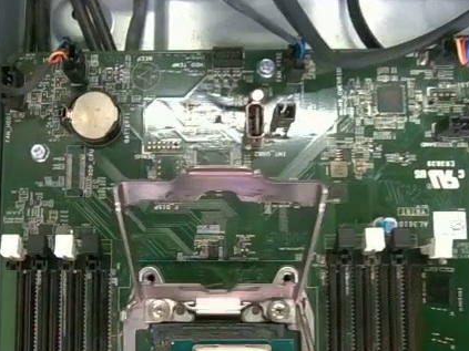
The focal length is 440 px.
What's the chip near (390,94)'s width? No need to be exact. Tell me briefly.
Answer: The physical width of the chip near (390,94) comes out to 12 mm.
